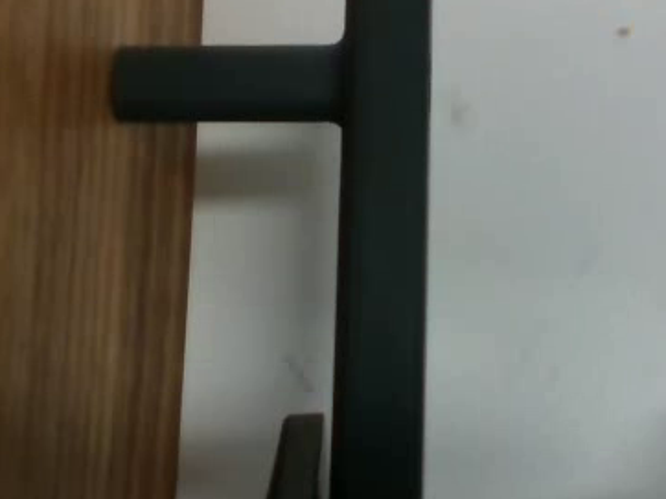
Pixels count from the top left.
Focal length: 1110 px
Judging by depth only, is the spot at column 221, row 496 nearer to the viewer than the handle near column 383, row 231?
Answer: no
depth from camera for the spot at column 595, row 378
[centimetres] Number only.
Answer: 23.1
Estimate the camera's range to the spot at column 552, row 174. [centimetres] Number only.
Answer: 24.3
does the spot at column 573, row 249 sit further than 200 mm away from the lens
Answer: yes
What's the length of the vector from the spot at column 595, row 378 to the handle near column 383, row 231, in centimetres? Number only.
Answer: 7.6
